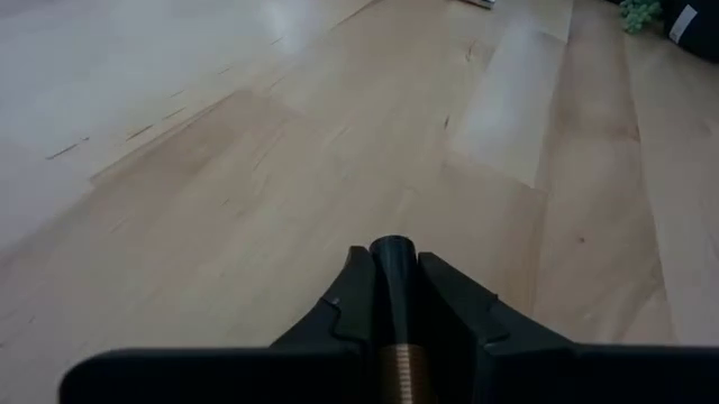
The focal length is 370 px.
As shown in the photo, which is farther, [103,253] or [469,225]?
[469,225]

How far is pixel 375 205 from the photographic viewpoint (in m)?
0.099

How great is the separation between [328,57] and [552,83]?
0.307ft

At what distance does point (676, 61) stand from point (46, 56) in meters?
0.277

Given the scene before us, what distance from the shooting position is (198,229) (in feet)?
0.282

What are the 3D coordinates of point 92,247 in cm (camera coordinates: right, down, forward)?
(-5.9, 0.9, 7.9)

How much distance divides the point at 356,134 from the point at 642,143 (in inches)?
4.39

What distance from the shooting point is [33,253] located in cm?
7.6

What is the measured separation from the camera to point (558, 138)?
0.130 m

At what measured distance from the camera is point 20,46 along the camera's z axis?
4.50 inches

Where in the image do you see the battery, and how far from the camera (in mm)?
(393, 326), 77 mm

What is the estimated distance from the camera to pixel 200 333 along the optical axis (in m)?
0.072

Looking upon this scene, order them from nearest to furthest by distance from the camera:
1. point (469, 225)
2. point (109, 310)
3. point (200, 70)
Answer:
point (109, 310) → point (469, 225) → point (200, 70)

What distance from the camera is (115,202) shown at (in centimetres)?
8.7

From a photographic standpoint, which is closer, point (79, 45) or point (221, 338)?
point (221, 338)

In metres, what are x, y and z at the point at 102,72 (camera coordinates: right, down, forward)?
(-0.082, -0.042, 0.114)

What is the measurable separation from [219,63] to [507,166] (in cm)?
10.3

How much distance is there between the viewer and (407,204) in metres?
0.101
